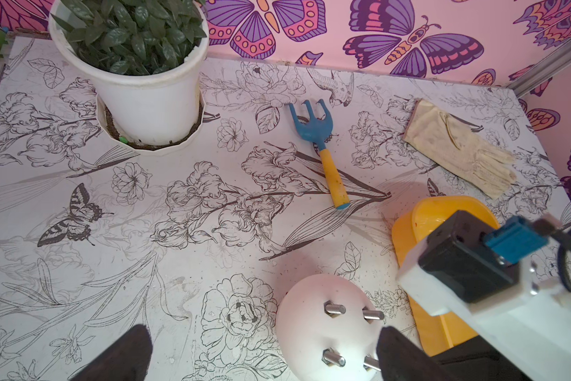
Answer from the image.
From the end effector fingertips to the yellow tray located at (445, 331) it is thirty-three centimetres.
